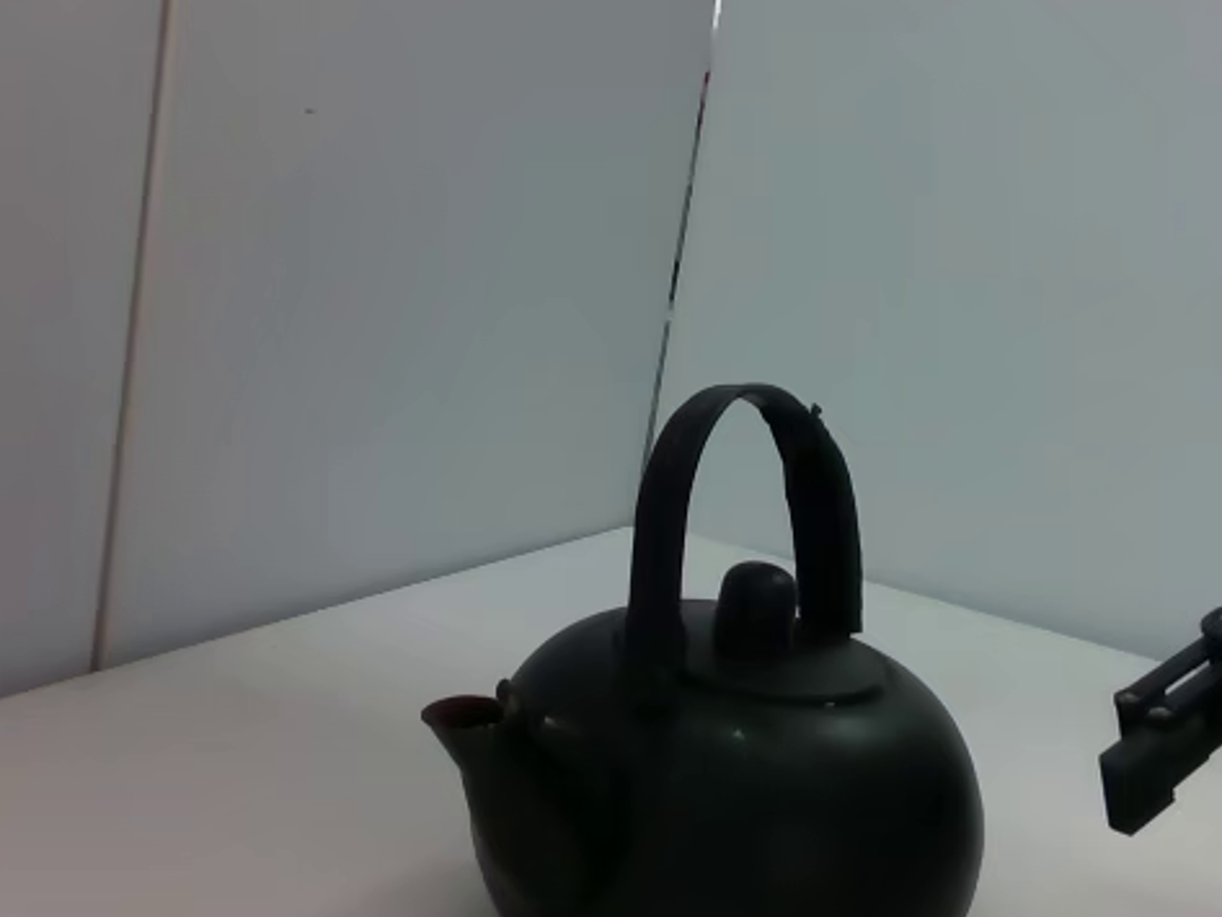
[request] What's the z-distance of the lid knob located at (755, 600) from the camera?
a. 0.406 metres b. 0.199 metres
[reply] a.
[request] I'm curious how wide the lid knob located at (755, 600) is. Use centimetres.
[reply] 2.1 centimetres
